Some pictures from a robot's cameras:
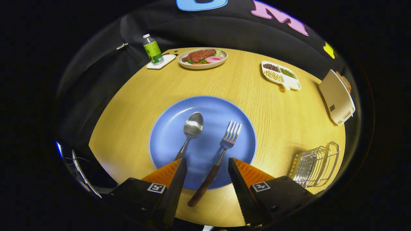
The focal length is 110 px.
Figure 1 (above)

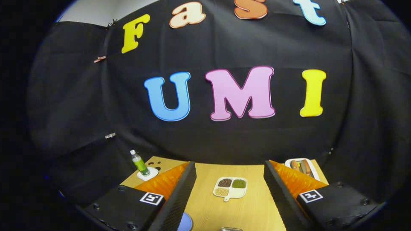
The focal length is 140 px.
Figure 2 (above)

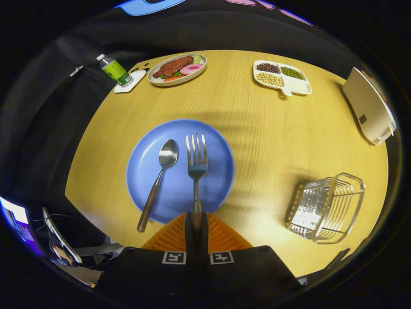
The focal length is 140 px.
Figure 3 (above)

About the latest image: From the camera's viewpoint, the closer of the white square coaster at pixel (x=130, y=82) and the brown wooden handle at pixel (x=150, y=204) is the brown wooden handle.
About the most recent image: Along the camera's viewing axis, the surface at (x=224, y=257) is 5.9 centimetres out.
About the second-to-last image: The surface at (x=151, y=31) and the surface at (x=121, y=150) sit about 114.2 centimetres from each other.
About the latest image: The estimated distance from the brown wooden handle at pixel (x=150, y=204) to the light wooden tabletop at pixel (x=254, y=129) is 24.1 centimetres.
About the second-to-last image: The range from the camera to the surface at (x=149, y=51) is 80.1 centimetres.
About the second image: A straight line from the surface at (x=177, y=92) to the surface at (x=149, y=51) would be 40.4 centimetres long.
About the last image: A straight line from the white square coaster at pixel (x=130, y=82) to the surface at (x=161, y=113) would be 30.1 centimetres long.
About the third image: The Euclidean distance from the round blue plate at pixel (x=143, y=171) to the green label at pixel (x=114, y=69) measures 45.0 centimetres.
